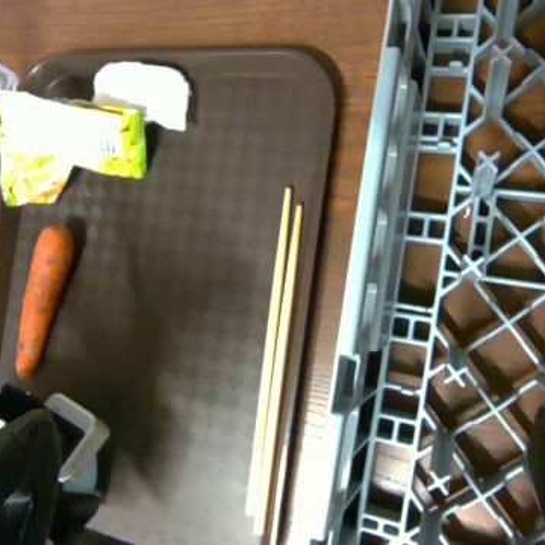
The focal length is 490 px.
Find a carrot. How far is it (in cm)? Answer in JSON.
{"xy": [56, 244], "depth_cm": 40.2}
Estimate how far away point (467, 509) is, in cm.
31.4
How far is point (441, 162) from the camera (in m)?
0.329
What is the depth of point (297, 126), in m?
0.365
